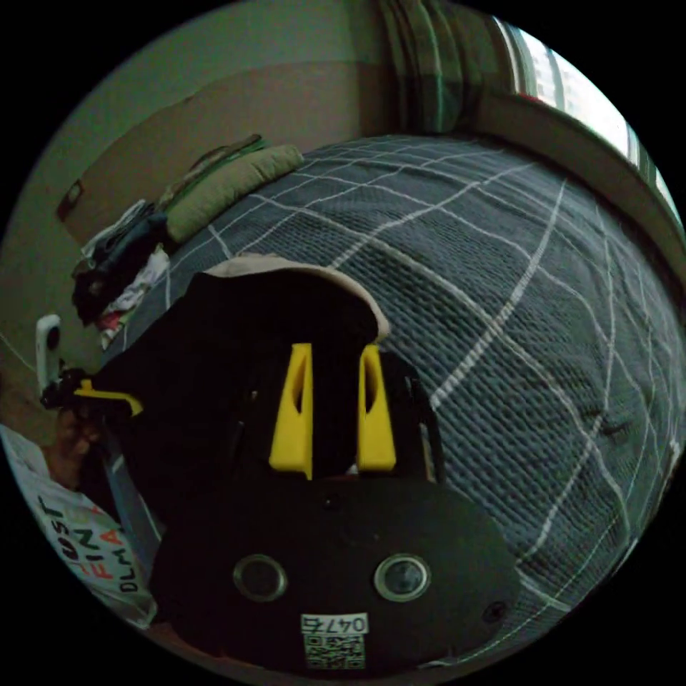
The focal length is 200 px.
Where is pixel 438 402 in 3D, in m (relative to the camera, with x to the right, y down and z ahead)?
(0.092, 0.054, 0.183)

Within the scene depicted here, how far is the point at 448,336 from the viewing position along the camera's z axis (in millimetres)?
207

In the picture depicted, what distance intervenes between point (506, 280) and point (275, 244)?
404mm

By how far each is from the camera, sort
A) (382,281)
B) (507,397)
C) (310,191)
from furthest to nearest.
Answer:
(310,191)
(382,281)
(507,397)

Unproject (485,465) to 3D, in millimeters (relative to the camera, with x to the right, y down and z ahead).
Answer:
(134, 113, 146)

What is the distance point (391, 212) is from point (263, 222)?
1.027 ft

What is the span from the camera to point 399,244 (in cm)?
27.4

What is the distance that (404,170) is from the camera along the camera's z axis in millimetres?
456

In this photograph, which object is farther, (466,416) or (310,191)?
(310,191)

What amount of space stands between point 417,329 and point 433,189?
0.410 m

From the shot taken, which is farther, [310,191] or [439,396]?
[310,191]

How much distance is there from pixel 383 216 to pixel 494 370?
311 mm

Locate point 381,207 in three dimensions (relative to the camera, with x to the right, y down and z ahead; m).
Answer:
(0.071, -0.280, 0.342)

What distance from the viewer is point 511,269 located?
0.230 meters

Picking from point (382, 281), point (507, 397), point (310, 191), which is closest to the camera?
point (507, 397)

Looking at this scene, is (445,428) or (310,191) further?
(310,191)

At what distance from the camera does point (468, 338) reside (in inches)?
7.92

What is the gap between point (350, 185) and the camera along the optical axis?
1.440 feet

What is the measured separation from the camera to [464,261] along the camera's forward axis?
9.71 inches

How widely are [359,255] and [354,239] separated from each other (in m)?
0.042

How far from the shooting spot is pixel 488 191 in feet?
1.135

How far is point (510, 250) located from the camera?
0.809ft

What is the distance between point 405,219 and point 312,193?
313 mm
